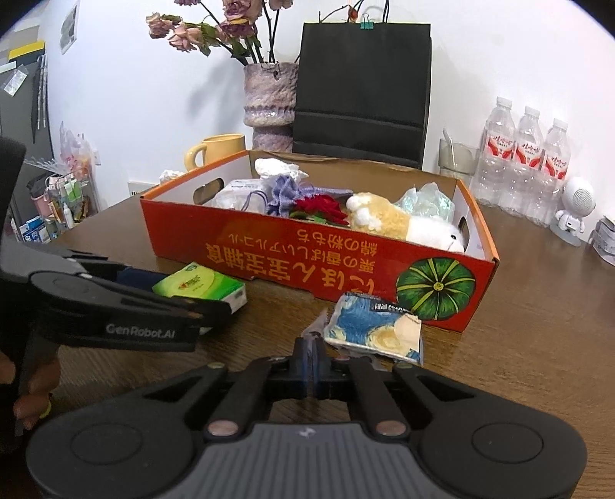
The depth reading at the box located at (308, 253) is 22 cm.
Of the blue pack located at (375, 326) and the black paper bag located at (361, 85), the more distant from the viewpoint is the black paper bag.
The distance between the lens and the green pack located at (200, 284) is 21 cm.
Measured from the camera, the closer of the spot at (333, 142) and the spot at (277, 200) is the spot at (277, 200).
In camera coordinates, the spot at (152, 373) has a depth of 17 cm.
